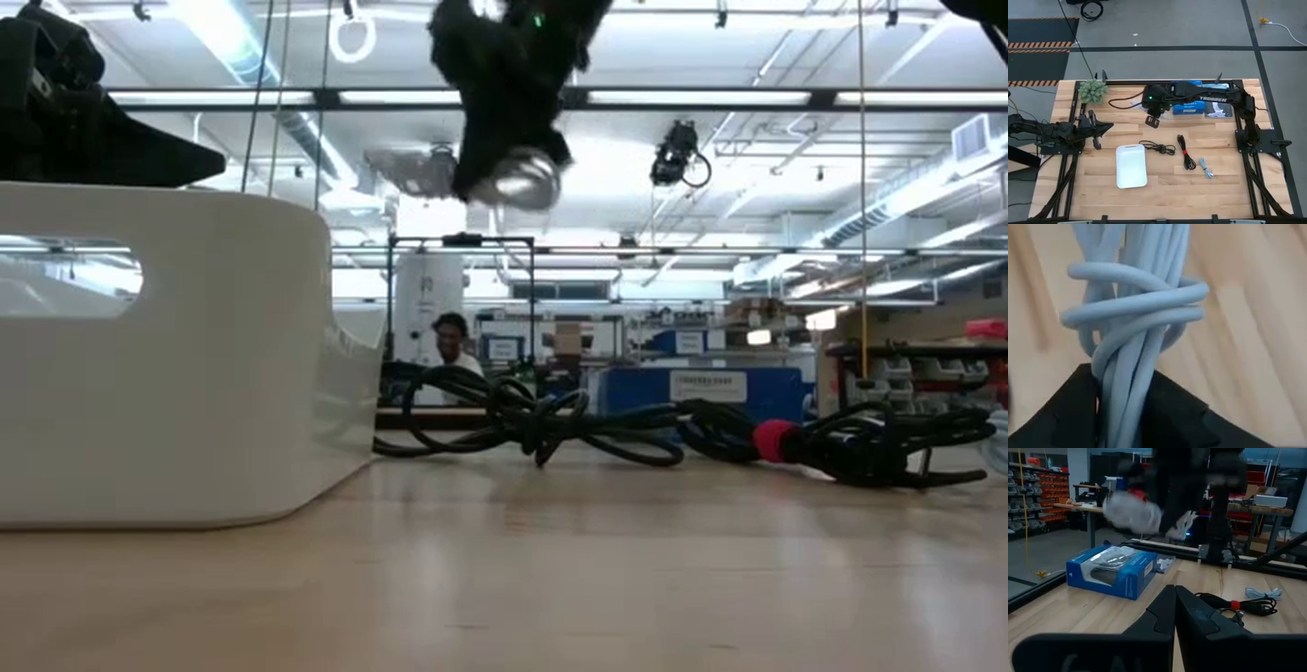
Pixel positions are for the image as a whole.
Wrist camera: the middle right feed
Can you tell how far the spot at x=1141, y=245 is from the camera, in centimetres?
roughly 8.8 cm
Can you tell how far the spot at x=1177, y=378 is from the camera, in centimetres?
roughly 31.0 cm
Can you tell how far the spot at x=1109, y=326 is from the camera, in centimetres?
roughly 9.1 cm
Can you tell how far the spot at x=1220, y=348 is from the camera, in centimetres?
roughly 32.0 cm
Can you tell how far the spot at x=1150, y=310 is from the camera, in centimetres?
roughly 8.7 cm
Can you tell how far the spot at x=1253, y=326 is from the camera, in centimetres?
roughly 32.8 cm
